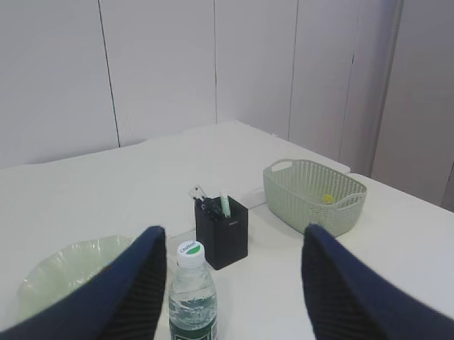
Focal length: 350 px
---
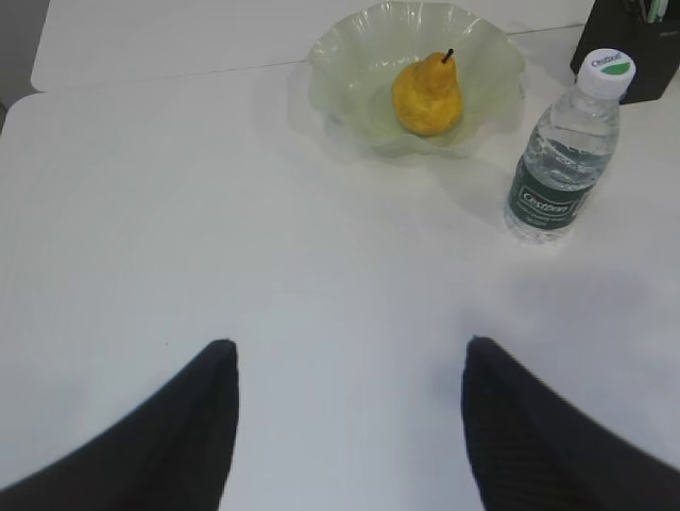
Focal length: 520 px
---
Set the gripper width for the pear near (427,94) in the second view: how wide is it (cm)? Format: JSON {"result_cm": 6.5}
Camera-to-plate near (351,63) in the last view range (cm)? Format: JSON {"result_cm": 57.4}
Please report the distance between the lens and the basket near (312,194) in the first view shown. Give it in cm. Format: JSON {"result_cm": 85.6}
